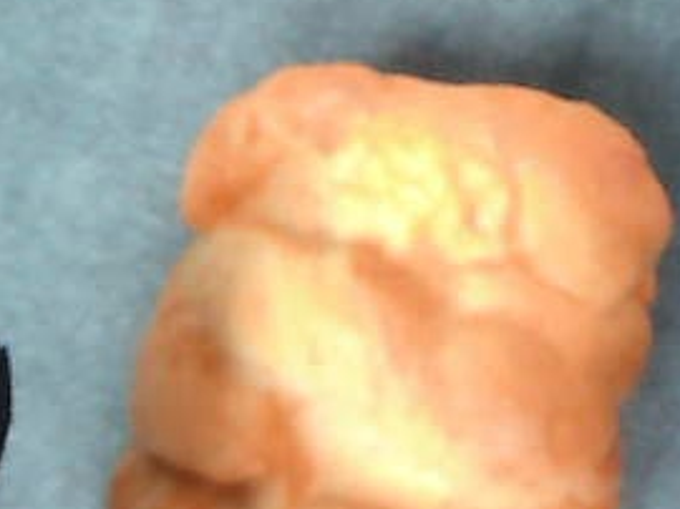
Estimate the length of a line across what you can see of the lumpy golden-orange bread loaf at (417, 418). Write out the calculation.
Physical size ~ 5.4 cm
Edges: (137, 366), (620, 457)
Apparent size = sqrt((620 - 137)**2 + (457 - 366)**2) = 491 px
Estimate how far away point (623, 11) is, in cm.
16.2
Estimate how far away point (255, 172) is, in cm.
13.2
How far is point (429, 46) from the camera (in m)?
0.163
